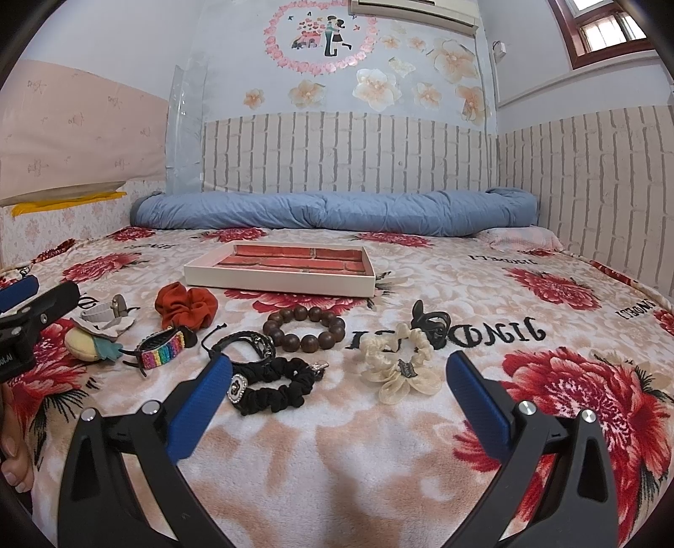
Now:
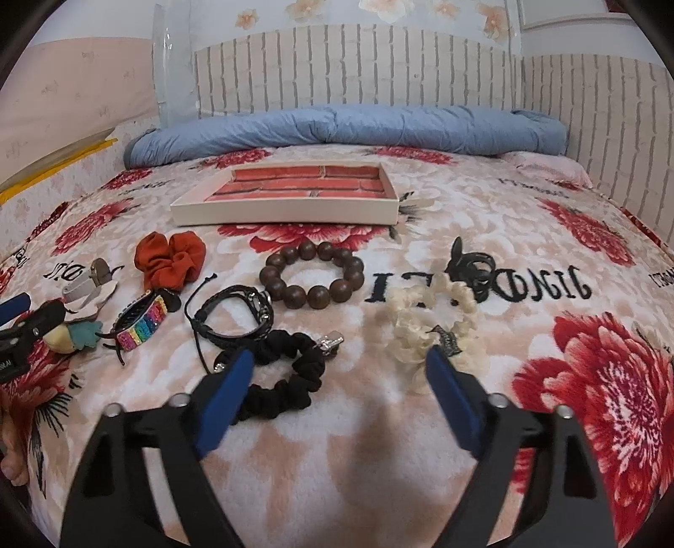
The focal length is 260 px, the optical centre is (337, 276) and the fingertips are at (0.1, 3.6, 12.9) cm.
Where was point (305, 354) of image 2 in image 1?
[300, 371]
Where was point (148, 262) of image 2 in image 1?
[170, 305]
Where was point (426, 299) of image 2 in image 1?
[391, 344]
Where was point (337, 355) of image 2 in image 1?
[323, 378]
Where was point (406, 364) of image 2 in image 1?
[375, 384]
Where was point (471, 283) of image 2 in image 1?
[430, 334]
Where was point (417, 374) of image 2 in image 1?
[382, 391]
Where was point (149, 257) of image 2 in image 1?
[172, 301]
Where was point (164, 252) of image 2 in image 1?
[183, 300]
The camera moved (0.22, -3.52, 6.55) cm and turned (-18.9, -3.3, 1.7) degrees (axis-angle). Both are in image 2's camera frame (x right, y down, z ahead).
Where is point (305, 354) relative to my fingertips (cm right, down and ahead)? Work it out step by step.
Match in image 1: (300, 371)
Lens distortion: small
Corrected for the turn = (300, 371) rotated by (18.9, 3.3, -1.7) degrees = (318, 282)
Shift in y = 282 - 354 = -72 px
Pixels from centre = 282 - 276 = 6 px
Depth = (focal length · move down - pixels from centre · move ahead) / shift = (260 · (-3.52) - 6 · 6.55) / (-72) = (-915.2 - 39.3) / (-72) = -954.5 / (-72) = 13.3 cm
Right of the camera ≈ -1.7 cm
Down from the camera ≈ 4.1 cm
From the fingertips = (right, down, depth) - fingertips = (-1.7, 4.1, 13.3) - (0.1, 3.6, 12.9) = (-1.8, 0.5, 0.4) cm
Between the fingers? yes
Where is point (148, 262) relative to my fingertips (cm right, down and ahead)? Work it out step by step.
Match in image 1: (170, 305)
Lens distortion: too large to triangulate
Depth by eye ≈ 20.9 cm
Right of the camera ≈ -19.0 cm
Down from the camera ≈ -1.4 cm
From the fingertips = (right, down, depth) - fingertips = (-19.0, -1.4, 20.9) - (0.1, 3.6, 12.9) = (-19.1, -5.0, 8.0) cm
Between the fingers? no
